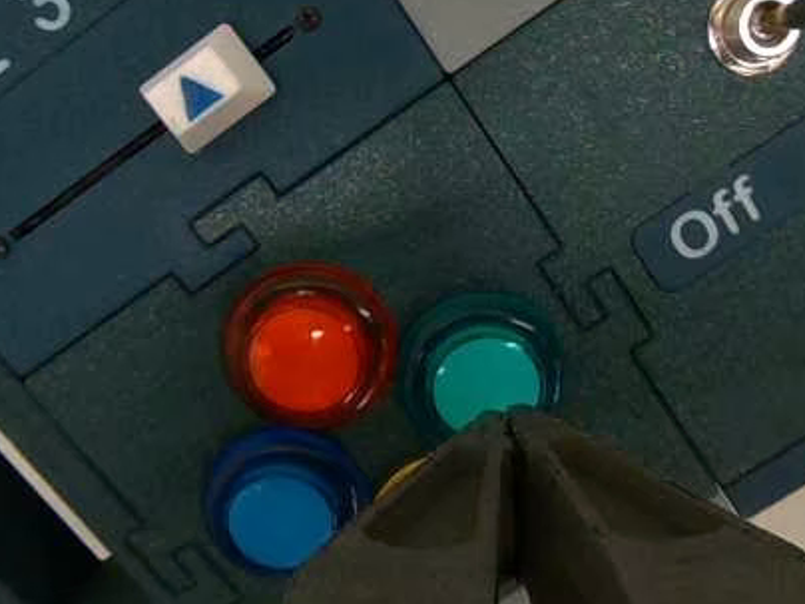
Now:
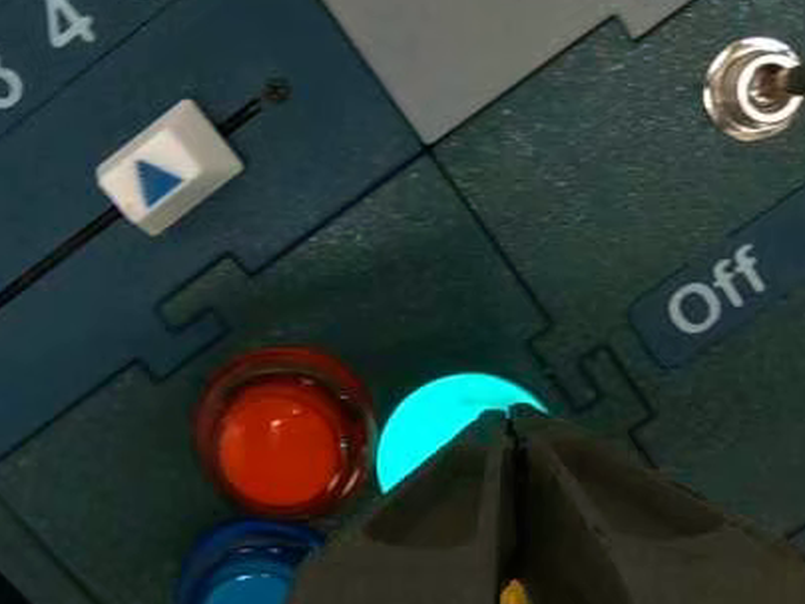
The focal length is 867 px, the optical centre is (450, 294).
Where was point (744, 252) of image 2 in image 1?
[741, 182]
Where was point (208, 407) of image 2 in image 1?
[237, 320]
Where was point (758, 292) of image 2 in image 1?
[754, 220]
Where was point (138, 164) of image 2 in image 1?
[182, 80]
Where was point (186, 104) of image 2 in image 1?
[225, 28]
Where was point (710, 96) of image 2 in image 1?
[713, 32]
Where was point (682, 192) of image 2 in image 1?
[685, 123]
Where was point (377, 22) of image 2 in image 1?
out of view
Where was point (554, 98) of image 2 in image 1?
[568, 32]
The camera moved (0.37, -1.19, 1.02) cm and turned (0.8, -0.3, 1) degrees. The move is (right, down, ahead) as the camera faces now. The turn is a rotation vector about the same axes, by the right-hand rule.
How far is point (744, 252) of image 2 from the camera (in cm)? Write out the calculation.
Same point in image 1: (741, 182)
Lens distortion: small
With the camera's turn undone = (741, 182) rotated by (-0.8, 0.3, -1) degrees = (744, 189)
Parallax in y = 189 - 252 = -63 px
Pixels from centre = 189 - 294 = -105 px
Depth = (focal length * move down - pixels from centre * move ahead) / parallax = (867 * (-1.19) - (-105) * 1.02) / (-63) = (-1031.73 - (-107.1)) / (-63) = -924.63 / (-63) = 14.7 cm
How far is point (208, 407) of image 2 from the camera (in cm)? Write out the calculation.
Same point in image 1: (237, 320)
Lens distortion: small
With the camera's turn undone = (237, 320) rotated by (-0.8, 0.3, -1) degrees = (242, 336)
Parallax in y = 336 - 407 = -71 px
Pixels from centre = 336 - 294 = 42 px
Depth = (focal length * move down - pixels from centre * move ahead) / parallax = (867 * (-1.19) - 42 * 1.02) / (-71) = (-1031.73 - 42.84) / (-71) = -1074.57 / (-71) = 15.1 cm
